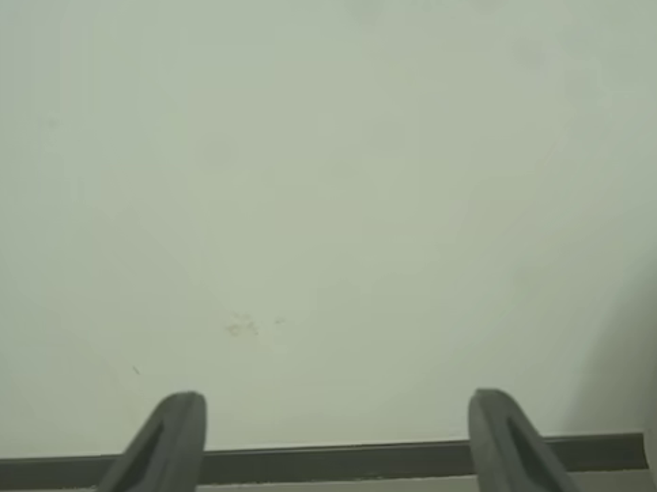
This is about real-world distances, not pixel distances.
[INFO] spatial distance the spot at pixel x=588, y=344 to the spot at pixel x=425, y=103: 258 millimeters
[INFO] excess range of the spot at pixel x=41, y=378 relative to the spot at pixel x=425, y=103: 196 millimeters
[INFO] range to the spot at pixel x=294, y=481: 731 millimeters
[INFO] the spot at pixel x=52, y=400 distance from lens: 749 millimeters
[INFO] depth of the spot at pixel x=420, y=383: 653 millimeters
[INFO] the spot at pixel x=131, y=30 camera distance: 562 millimeters
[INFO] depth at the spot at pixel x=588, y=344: 599 millimeters
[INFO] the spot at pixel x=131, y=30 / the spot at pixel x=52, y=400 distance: 409 millimeters
